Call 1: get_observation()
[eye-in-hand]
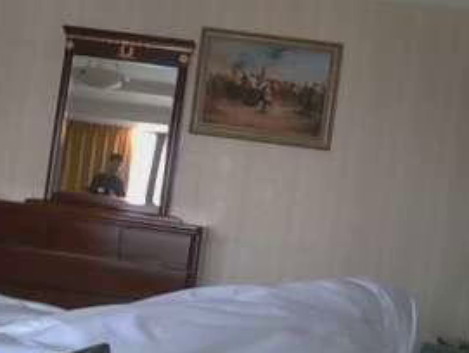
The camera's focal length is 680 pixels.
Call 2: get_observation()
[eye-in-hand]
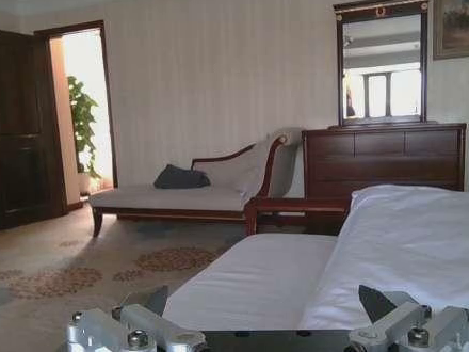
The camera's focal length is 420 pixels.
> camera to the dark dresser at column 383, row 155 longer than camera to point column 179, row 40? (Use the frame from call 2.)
no
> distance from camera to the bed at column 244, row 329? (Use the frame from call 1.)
0.98m
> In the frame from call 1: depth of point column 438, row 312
3.75m
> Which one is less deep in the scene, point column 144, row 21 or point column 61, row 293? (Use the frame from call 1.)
point column 61, row 293
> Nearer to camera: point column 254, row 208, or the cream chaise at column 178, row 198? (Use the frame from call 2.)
point column 254, row 208
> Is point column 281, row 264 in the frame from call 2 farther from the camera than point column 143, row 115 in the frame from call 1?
no
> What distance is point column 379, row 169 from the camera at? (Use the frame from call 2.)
3.11m
